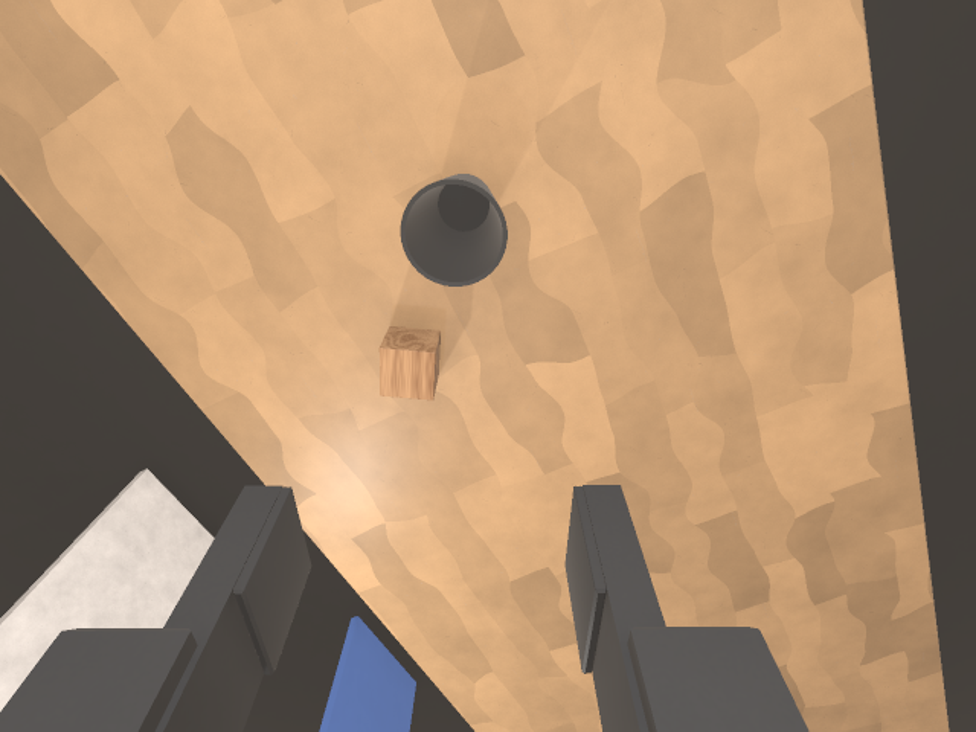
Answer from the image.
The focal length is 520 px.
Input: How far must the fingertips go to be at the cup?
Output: 34.5 centimetres
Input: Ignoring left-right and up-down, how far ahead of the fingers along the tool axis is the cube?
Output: 30.0 centimetres
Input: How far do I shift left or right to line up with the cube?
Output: 5.4 centimetres to the left
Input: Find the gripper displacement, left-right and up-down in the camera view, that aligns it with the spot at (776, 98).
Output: 22.0 centimetres to the right, 5.9 centimetres up
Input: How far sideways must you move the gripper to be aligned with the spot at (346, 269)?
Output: 10.8 centimetres to the left
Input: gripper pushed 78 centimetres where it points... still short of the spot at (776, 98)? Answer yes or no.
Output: no
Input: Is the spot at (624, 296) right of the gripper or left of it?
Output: right
